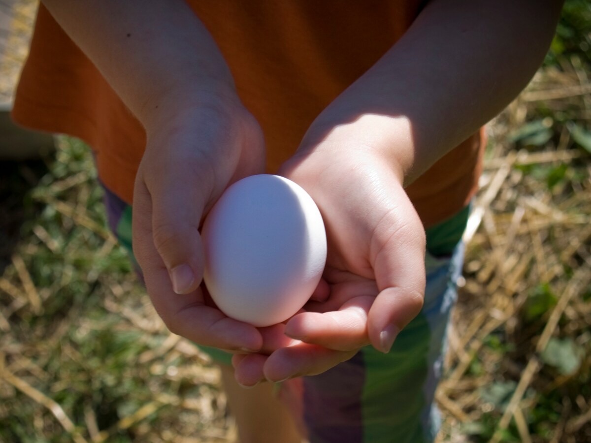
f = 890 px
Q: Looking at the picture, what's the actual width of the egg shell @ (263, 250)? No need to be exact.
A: Best guess: 45 millimeters.
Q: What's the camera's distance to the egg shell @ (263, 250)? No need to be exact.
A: Close to 323 millimeters.
